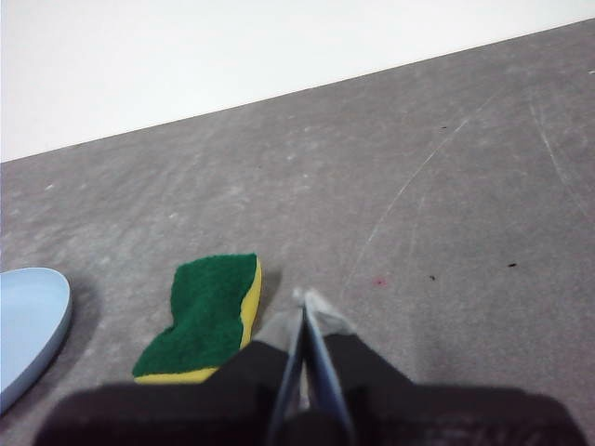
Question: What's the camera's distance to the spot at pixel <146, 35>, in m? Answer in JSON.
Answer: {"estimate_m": 0.718}

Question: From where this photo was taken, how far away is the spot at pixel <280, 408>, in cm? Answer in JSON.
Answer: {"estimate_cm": 8.2}

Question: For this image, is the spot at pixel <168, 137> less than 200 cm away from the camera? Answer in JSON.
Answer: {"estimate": true}

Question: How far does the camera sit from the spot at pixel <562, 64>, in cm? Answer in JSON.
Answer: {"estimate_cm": 53.9}

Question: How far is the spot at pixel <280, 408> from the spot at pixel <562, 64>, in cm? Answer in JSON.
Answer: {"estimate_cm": 61.5}

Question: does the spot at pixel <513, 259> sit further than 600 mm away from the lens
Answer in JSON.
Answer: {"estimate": false}

